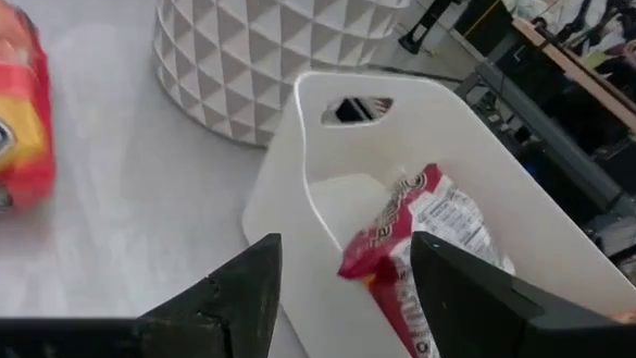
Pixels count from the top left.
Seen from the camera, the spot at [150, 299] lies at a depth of 13.6 centimetres.
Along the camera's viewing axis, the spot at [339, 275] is 11.9 centimetres out.
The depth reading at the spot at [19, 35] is 14.5 centimetres.
